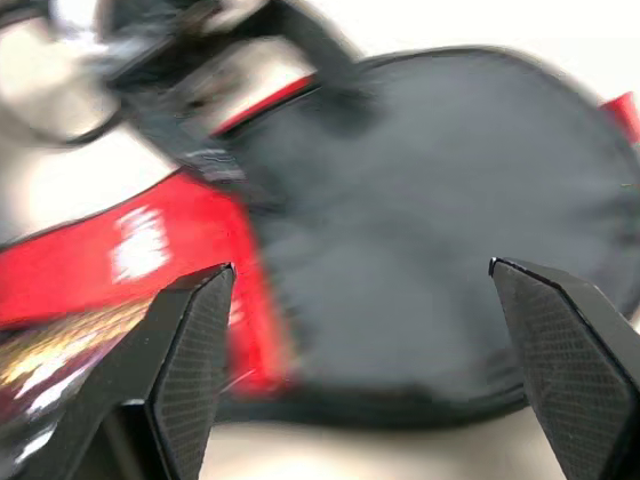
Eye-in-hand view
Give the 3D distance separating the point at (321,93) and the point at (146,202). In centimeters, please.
10.3 cm.
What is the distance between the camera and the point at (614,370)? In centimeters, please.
6.3 cm.
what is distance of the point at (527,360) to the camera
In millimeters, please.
90 mm.
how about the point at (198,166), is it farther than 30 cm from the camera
No.
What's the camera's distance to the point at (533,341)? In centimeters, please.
8.8 cm.
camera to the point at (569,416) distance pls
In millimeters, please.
74 mm.
